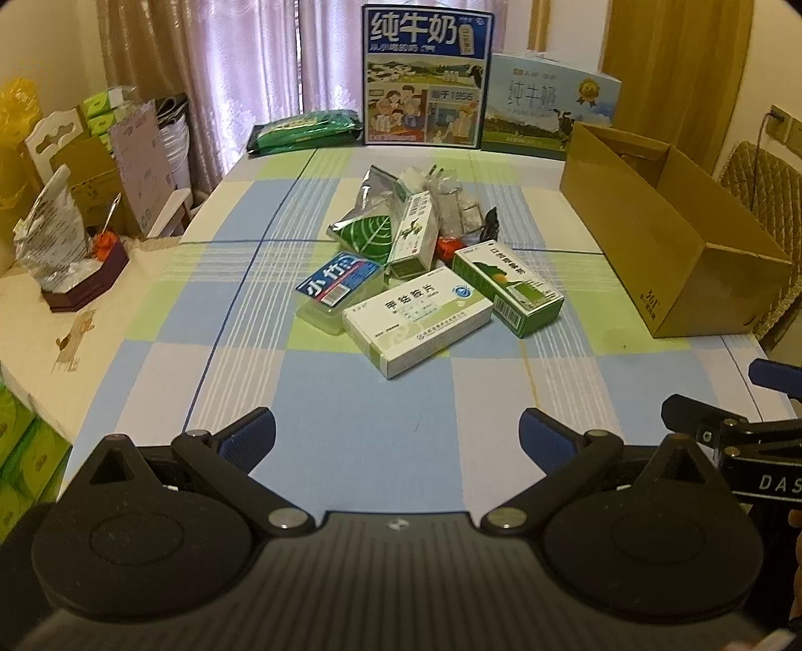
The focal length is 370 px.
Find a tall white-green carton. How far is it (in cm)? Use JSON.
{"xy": [414, 236], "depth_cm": 39.4}
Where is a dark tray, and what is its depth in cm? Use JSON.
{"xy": [88, 286], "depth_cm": 72.2}
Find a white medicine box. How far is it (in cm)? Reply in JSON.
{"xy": [419, 319], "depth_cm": 32.6}
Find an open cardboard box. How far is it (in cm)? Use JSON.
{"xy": [672, 236], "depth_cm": 30.2}
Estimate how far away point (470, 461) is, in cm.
26.1
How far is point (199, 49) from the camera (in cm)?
109.8
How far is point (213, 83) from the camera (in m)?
1.245
